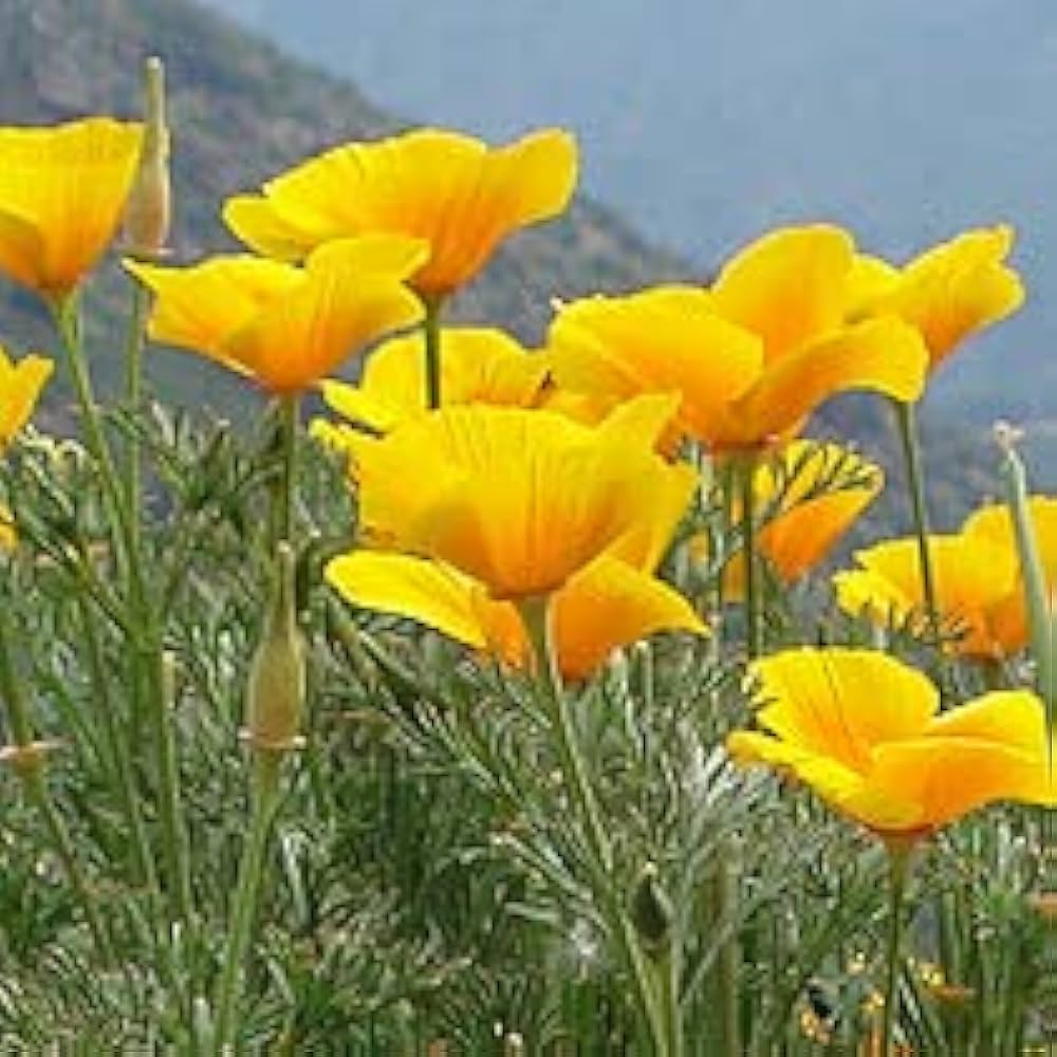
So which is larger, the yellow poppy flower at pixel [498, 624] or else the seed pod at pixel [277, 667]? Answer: In reality, between the yellow poppy flower at pixel [498, 624] and the seed pod at pixel [277, 667], the bigger object is the yellow poppy flower.
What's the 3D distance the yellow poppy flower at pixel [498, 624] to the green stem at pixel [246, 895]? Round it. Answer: A string stretched from the yellow poppy flower at pixel [498, 624] to the green stem at pixel [246, 895] would measure 9 cm.
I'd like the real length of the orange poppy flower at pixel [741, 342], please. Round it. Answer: From one end to the other, the orange poppy flower at pixel [741, 342] is roughly 6 cm.
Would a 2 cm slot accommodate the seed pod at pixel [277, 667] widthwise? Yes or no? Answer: yes
